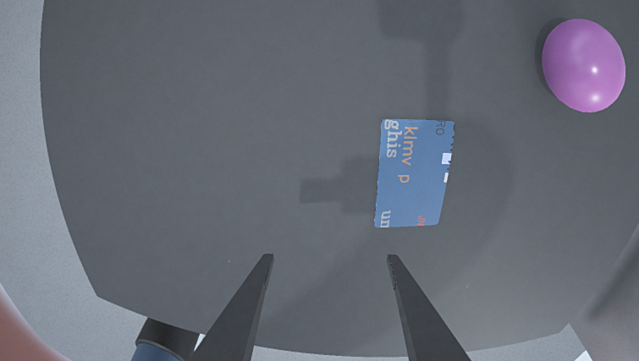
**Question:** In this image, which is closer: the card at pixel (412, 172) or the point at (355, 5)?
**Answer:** The point at (355, 5)

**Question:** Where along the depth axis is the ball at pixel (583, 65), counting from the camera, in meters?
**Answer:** About 0.098 m

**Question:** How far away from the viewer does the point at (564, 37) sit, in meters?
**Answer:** About 0.106 m

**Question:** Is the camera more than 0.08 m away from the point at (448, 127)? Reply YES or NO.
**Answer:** YES

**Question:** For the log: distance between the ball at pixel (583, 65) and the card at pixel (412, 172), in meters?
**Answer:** About 0.141 m

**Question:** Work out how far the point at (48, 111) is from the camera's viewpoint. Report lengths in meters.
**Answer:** About 0.170 m

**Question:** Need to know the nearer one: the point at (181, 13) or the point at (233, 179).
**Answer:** The point at (181, 13)

